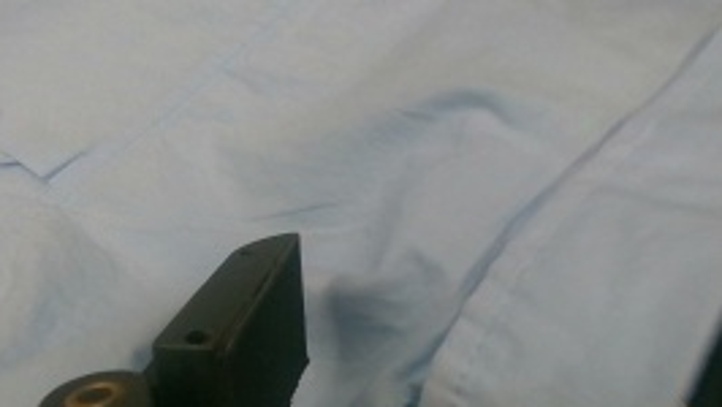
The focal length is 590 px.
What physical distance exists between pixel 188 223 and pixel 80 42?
0.086 m

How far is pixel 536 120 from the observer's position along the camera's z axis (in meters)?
0.133

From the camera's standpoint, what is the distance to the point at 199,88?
176 mm

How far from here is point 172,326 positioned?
0.237ft

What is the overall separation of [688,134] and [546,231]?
0.040 metres

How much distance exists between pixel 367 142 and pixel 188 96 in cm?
5.9

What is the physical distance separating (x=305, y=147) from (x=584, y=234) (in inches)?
3.21

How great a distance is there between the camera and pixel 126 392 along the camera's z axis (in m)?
0.066

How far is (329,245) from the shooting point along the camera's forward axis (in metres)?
0.129

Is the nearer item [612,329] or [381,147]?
[612,329]

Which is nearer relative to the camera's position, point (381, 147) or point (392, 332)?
point (392, 332)

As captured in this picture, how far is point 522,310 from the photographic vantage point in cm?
8.6

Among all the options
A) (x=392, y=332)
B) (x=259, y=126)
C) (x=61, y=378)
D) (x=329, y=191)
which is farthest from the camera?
(x=259, y=126)

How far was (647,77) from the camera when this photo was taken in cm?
13.4

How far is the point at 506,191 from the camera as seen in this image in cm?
11.6

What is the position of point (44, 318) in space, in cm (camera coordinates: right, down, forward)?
(-6.9, 2.5, 13.3)

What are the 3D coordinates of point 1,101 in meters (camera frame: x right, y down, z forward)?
(-0.105, -0.030, 0.184)

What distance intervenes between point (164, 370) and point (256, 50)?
0.425 feet

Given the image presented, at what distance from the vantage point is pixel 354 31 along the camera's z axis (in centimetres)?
17.8

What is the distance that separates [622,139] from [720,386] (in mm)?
53

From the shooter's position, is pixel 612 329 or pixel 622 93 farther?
pixel 622 93

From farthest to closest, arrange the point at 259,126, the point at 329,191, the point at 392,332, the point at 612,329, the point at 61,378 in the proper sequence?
the point at 259,126
the point at 329,191
the point at 61,378
the point at 392,332
the point at 612,329

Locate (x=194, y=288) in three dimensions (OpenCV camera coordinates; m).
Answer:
(-0.036, 0.019, 0.132)
